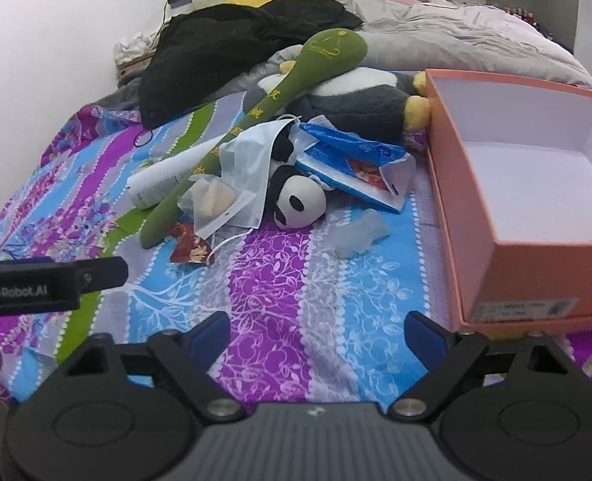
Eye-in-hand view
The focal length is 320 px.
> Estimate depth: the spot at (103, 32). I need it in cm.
134.8 cm
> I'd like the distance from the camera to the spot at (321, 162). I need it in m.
0.369 m
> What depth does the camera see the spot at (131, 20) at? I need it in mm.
1511 mm
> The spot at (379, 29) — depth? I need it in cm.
76.8 cm
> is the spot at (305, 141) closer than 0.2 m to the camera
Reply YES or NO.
NO
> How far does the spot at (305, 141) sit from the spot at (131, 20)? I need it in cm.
206.3 cm
